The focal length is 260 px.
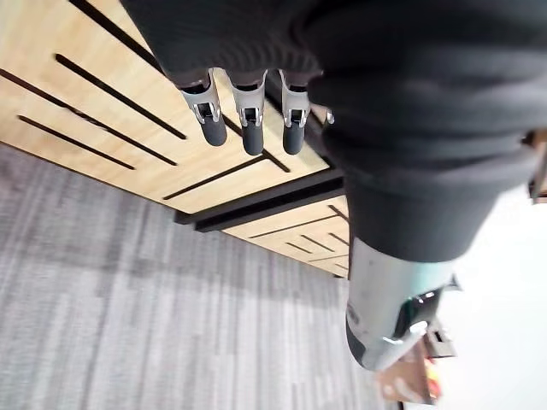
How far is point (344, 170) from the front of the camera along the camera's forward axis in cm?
6.7

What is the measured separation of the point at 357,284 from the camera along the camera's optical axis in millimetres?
89

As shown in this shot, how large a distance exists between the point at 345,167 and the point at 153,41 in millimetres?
67

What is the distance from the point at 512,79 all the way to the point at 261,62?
0.179 feet

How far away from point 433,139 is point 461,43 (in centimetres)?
1.5

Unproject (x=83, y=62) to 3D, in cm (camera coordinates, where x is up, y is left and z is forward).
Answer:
(11.2, 14.9, 19.2)

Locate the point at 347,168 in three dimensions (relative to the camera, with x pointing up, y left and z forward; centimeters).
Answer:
(1.1, -1.6, 6.5)

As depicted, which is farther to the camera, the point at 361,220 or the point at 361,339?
the point at 361,339

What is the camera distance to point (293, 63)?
0.067m

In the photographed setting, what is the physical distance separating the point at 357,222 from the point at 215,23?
0.063 meters

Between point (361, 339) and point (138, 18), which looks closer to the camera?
point (138, 18)

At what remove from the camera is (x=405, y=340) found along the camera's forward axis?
0.295 feet

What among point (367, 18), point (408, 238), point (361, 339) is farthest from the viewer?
point (361, 339)

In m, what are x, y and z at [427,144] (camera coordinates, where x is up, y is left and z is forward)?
(0.013, -0.028, 0.049)

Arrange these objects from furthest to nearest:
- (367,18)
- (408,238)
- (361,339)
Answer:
(361,339)
(408,238)
(367,18)

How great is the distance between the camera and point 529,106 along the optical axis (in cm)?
4.7

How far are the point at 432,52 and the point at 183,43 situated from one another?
2.48 inches

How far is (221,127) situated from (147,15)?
92 millimetres

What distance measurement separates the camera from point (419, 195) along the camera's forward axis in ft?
0.181

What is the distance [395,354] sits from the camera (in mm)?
98

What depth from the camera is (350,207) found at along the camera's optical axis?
75 millimetres

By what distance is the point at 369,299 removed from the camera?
0.286 feet

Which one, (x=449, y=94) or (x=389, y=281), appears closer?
(x=449, y=94)
